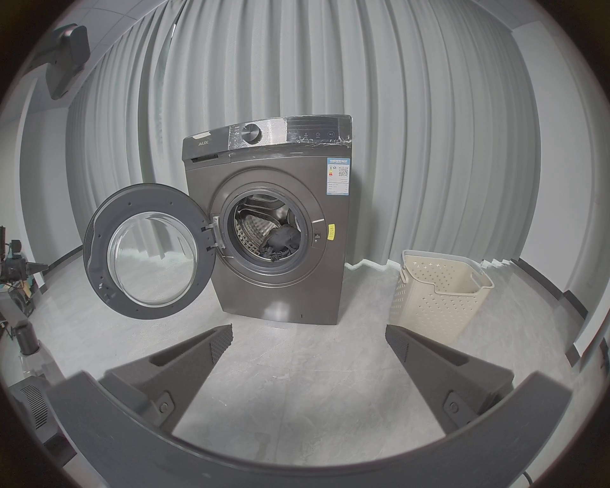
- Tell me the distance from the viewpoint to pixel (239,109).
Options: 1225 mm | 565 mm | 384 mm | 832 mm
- 832 mm
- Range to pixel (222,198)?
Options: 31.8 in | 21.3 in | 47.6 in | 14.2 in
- 21.3 in
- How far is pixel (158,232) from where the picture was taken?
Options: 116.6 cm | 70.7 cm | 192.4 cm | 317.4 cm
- 116.6 cm
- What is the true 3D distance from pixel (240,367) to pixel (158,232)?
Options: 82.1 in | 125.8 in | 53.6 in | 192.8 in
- 53.6 in
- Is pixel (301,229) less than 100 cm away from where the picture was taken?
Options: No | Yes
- Yes
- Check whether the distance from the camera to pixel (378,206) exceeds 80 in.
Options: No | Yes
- No
